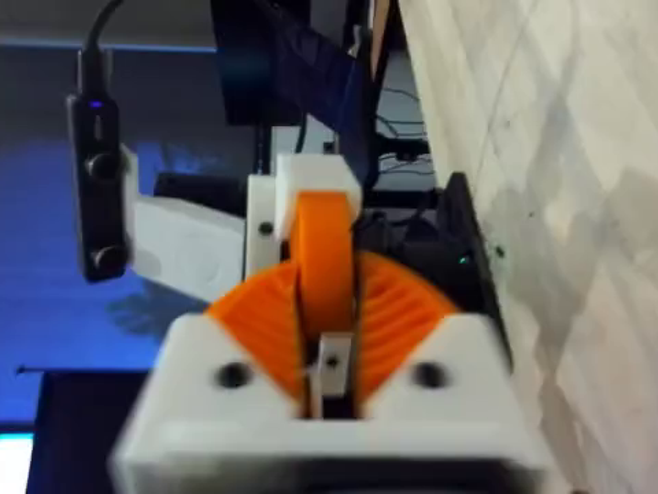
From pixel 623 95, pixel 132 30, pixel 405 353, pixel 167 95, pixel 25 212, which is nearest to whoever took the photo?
pixel 405 353

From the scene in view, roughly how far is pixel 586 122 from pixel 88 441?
154.0 cm

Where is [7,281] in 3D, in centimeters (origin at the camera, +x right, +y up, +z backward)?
(-161.8, -17.6, -248.9)

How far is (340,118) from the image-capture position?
1.108m

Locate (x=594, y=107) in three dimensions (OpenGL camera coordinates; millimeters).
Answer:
(150, 79, -285)

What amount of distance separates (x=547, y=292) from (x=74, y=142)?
1.030 feet

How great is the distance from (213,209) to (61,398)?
142.6 cm

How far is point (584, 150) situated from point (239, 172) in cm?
244.2

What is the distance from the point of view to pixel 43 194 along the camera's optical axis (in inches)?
108.48

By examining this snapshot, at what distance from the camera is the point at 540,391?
34.0cm

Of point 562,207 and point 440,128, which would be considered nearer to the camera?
point 562,207

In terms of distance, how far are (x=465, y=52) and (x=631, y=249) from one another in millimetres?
300

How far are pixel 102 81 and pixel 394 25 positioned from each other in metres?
1.076

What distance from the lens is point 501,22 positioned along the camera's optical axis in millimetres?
408

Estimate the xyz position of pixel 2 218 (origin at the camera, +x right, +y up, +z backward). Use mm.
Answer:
(-1758, 152, -2653)

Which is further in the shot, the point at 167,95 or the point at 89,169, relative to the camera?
the point at 167,95

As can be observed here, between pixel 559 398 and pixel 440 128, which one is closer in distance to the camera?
pixel 559 398

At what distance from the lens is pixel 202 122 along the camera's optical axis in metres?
2.880

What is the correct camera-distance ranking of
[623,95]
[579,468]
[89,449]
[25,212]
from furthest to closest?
[25,212]
[89,449]
[579,468]
[623,95]

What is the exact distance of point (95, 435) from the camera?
143.7cm

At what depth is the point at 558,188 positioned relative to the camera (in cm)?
31.9

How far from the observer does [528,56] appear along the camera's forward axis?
360 millimetres

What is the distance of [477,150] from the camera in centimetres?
45.0
